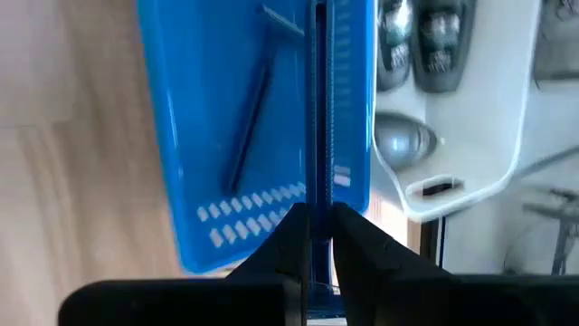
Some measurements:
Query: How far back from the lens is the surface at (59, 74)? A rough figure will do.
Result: 139 millimetres
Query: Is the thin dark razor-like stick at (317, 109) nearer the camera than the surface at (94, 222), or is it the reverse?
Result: the thin dark razor-like stick at (317, 109)
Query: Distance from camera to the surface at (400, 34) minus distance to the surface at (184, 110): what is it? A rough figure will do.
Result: 33 millimetres
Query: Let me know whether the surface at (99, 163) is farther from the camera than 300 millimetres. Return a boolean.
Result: false
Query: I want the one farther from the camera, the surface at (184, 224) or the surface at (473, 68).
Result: the surface at (473, 68)
